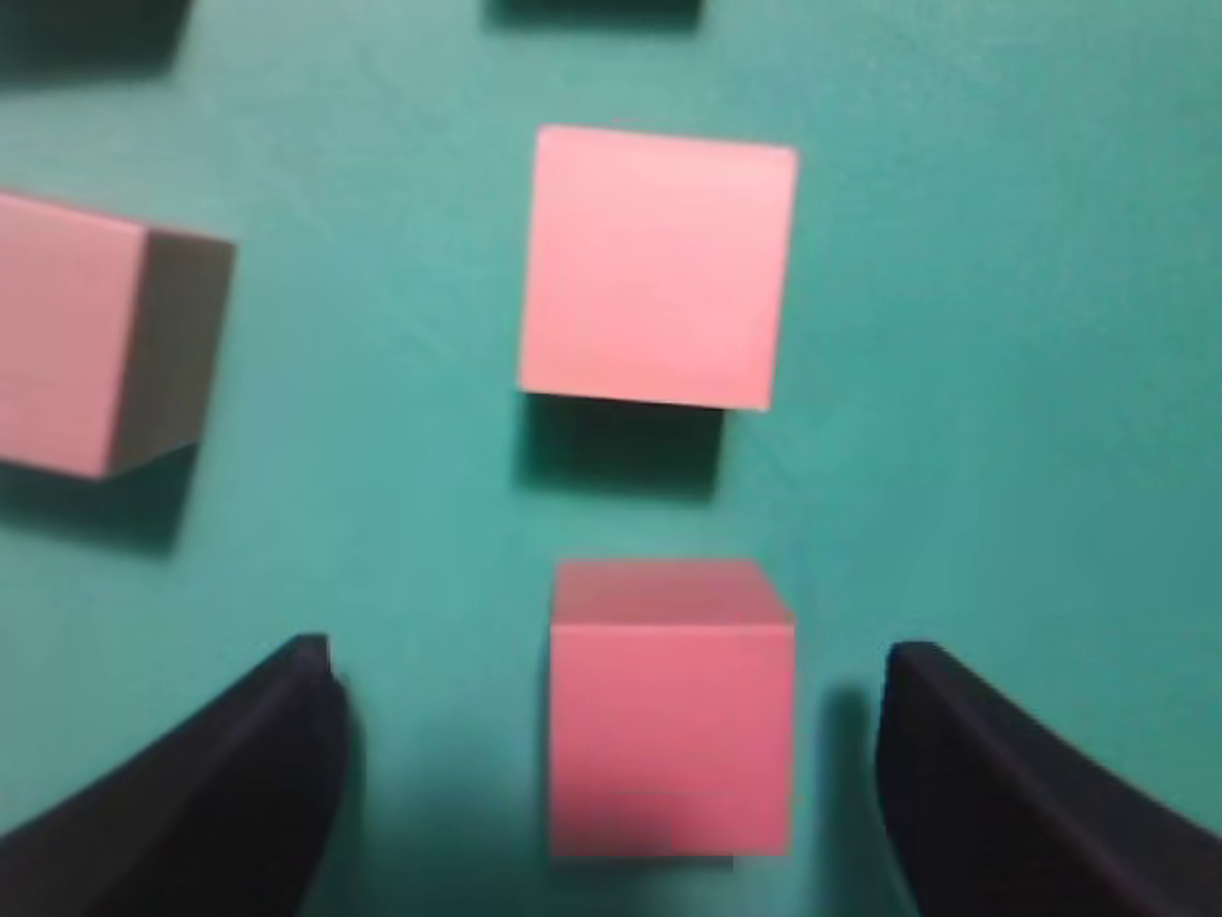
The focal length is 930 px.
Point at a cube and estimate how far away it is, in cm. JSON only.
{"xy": [673, 650], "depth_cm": 11.2}
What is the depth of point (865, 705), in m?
0.147
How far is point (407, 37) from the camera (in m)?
0.132
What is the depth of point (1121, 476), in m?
0.148
